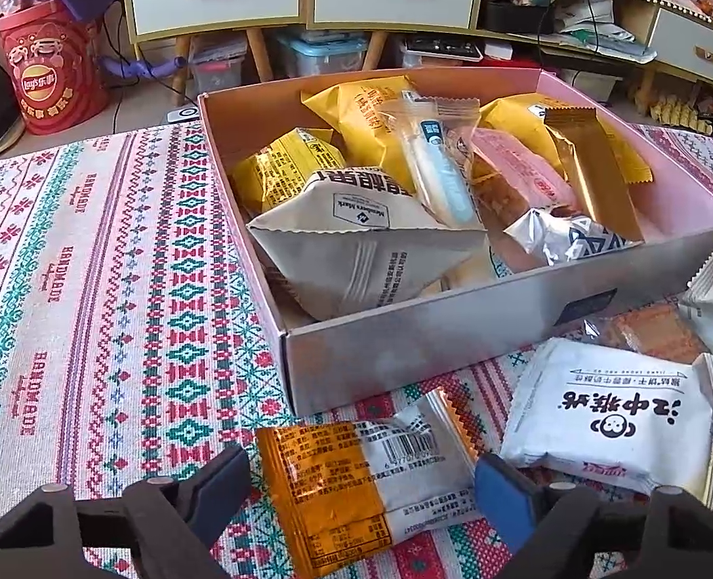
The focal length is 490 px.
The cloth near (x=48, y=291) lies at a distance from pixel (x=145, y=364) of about 7.6 cm.
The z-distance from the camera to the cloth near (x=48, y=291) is 20.4 cm.
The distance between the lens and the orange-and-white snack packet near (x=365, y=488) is 13.8 cm.
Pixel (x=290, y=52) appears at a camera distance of 111.4 cm.
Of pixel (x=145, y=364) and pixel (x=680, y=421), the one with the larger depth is pixel (x=145, y=364).
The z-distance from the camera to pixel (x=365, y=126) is 23.9 cm.
